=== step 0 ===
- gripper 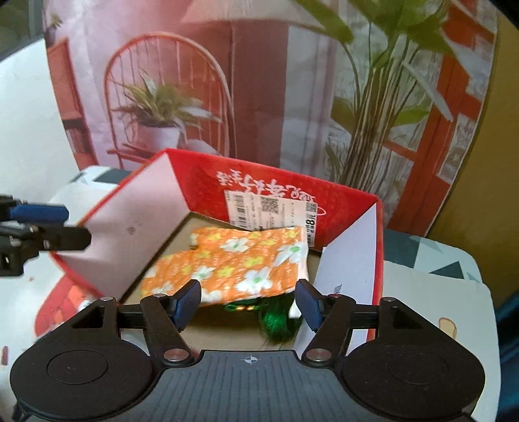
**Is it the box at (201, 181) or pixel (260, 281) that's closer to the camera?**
Pixel (260, 281) is nearer the lens.

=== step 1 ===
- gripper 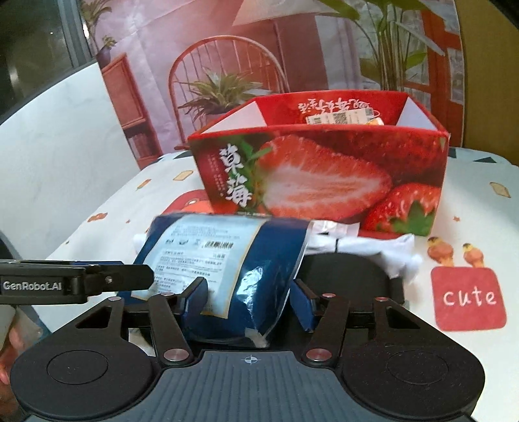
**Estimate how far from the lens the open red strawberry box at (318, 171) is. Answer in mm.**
About 251 millimetres from the camera.

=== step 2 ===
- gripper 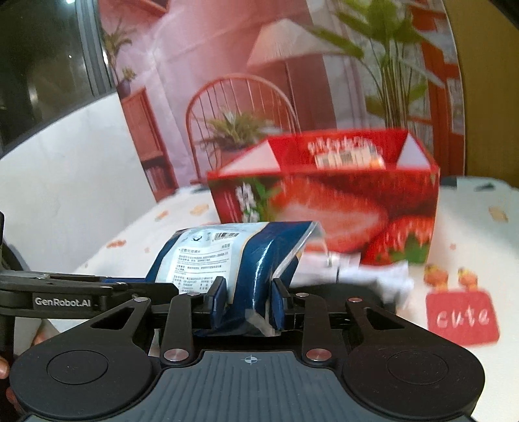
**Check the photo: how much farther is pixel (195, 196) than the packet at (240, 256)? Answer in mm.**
Something like 537 millimetres.

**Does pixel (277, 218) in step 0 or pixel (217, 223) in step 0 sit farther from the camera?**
Pixel (217, 223) in step 0 is the farther one.

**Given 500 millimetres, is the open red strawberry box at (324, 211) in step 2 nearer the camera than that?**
yep

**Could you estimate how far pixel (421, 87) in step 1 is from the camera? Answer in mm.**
Estimated at 422 millimetres.

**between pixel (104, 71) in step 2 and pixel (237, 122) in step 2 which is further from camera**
Pixel (104, 71) in step 2 is the farther one.

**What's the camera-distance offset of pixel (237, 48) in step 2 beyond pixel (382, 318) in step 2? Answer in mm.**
Something like 515 millimetres.

